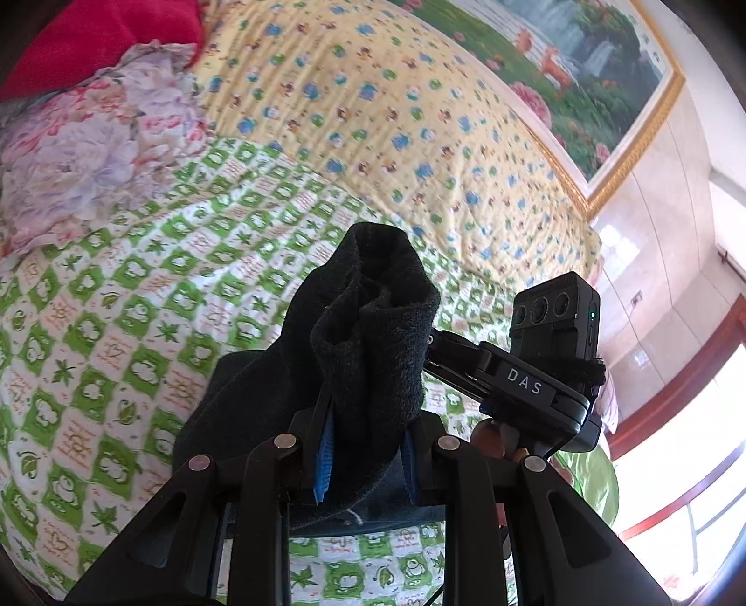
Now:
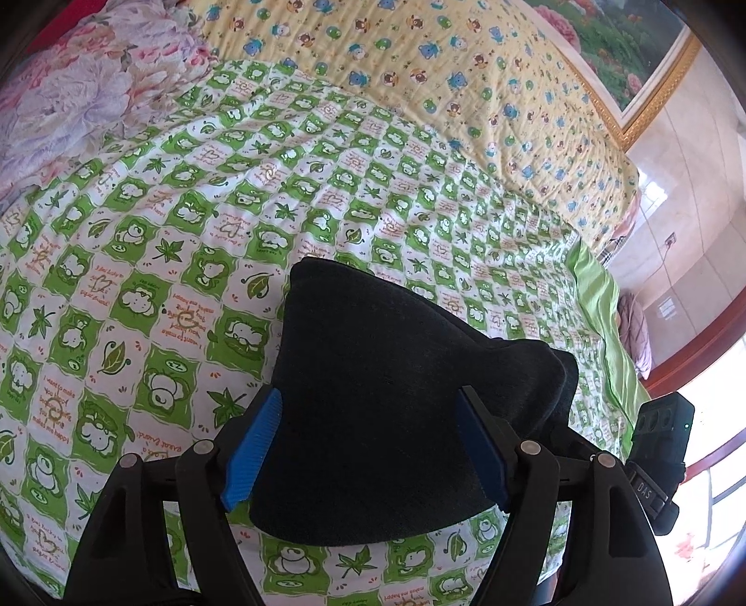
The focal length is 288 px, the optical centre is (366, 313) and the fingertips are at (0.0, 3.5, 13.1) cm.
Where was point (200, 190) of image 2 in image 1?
[192, 280]
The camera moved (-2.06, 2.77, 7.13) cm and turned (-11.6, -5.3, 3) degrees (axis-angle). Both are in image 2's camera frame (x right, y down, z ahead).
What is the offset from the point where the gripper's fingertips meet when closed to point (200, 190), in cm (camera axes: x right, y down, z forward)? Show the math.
Match in image 1: (192, 280)
Lens distortion: too large to triangulate
Estimated depth: about 22.2 cm
Right of the camera: about -15.7 cm
Down from the camera: about -11.6 cm
Offset = (right, down, depth) - fingertips = (-15.7, -11.6, 22.2) - (0.0, 3.5, 13.1) = (-15.7, -15.1, 9.1) cm
Between the fingers? no
